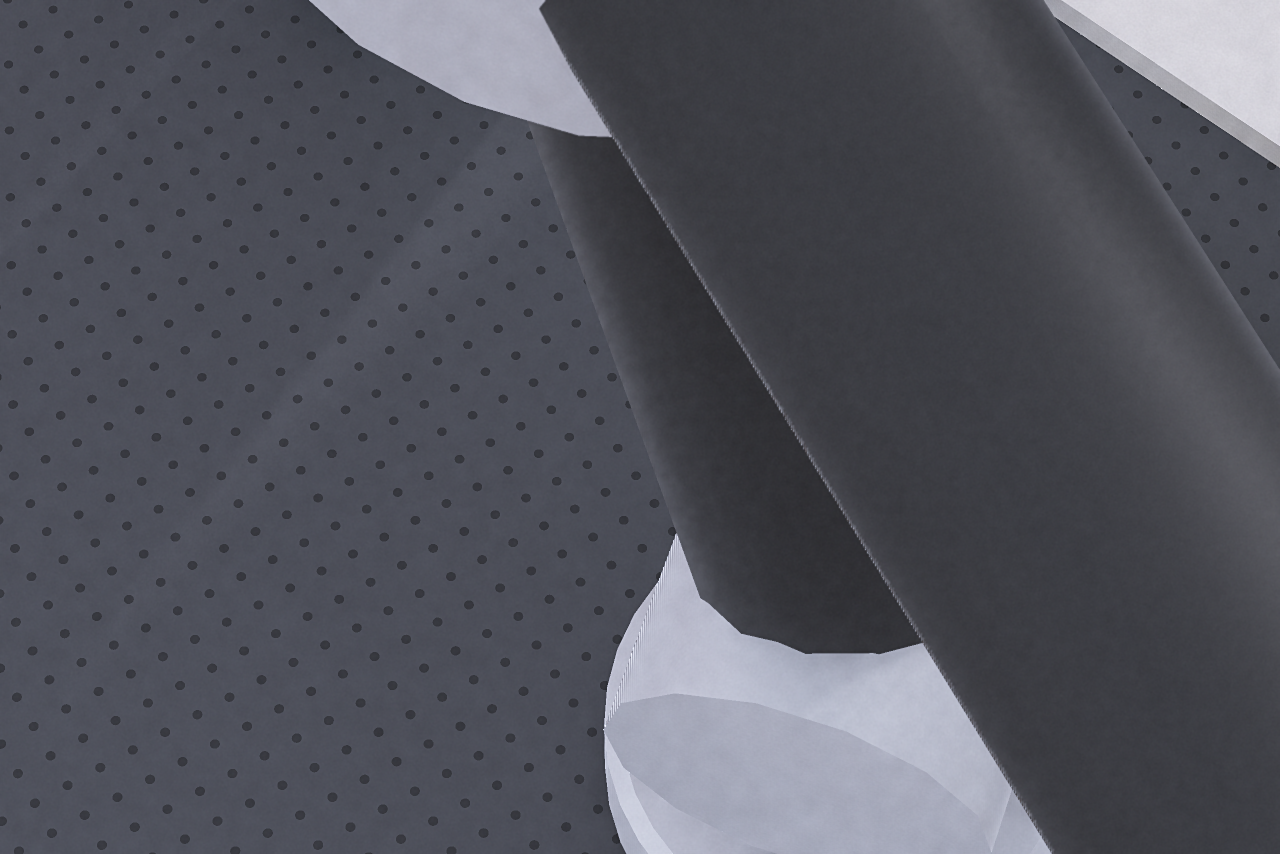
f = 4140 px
estimated depth of the spot at pixel 624,706: 922 millimeters.
camera-to-spot at pixel 895,296 distance: 625 millimeters.
the spot at pixel 1080,537 depth (from camera): 617 millimeters.
the spot at pixel 1221,133 z-depth: 1130 millimeters.
depth of the spot at pixel 506,788: 1048 millimeters.
distance from the spot at pixel 1221,133 to the spot at pixel 945,293: 523 millimeters.
lens-to-spot at pixel 945,293 distance: 623 millimeters.
the spot at pixel 869,500 distance to camera: 638 millimeters.
